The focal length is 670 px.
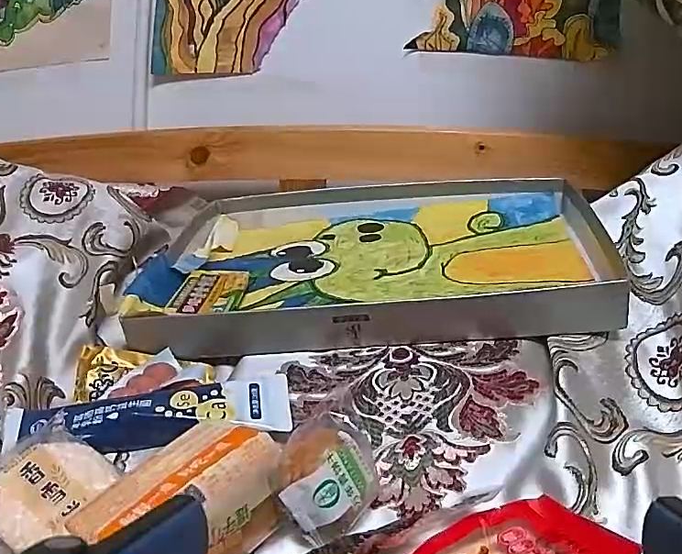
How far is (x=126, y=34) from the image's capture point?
2.391 feet

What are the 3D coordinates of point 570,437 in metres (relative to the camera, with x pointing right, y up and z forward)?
(0.121, -0.085, 0.339)

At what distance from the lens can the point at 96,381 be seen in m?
0.446

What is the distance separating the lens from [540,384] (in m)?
0.400

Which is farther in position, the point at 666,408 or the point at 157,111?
the point at 157,111

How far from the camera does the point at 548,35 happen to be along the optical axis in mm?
691

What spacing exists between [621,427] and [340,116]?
0.480 m

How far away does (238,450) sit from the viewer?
0.992ft

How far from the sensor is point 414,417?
38.3 centimetres

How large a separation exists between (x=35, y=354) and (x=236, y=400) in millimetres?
163

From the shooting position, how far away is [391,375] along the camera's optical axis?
40.8 cm

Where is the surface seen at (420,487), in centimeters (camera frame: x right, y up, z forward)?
(4.1, -11.3, 35.2)

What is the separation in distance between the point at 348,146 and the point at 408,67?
126mm

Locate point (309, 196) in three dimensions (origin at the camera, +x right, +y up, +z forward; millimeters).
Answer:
(-32, 79, 672)

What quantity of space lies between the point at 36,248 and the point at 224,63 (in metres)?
0.320

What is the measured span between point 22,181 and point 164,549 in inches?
21.34

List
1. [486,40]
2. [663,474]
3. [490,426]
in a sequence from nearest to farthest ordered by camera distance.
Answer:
[663,474] < [490,426] < [486,40]

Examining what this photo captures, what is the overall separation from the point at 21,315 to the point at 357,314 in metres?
0.239

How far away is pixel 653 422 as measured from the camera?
0.360 m

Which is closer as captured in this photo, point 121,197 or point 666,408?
point 666,408

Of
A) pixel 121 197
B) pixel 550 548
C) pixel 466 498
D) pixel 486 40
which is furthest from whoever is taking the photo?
pixel 486 40

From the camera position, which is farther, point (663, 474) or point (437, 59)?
point (437, 59)

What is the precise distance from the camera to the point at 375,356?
0.432 m
